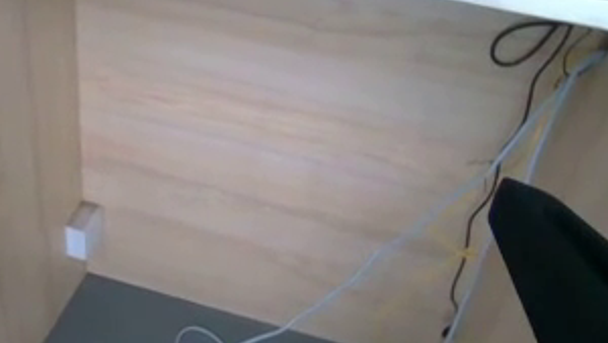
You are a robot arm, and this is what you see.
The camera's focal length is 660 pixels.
Prompt: Is the spot at x=440, y=295 nearer the camera than the spot at x=51, y=35, or is it the reverse?
Response: spot at x=51, y=35

Prompt: The spot at x=386, y=281 further away than the spot at x=499, y=136? True or false?
Response: True

Prompt: Guess how far the spot at x=256, y=169 is from the lens. Give it in centimetres. Just the number.
Response: 116.9

Prompt: The spot at x=402, y=151 — depth? Give it in centimetres. Just the number.
Response: 111.1

Prompt: What's the z-distance of the spot at x=240, y=175 from the camera? Give it in centimetres. Just the number.
Response: 118.3

Prompt: Taking depth into account, what's the distance between the spot at x=51, y=35 and the spot at x=240, y=175? Give it in centimetres. Just the number.
Response: 39.5

Prompt: Report the point-to-point distance between the spot at x=386, y=281 and the spot at x=402, y=151. Give it in centimetres. Just the number.
Response: 28.4

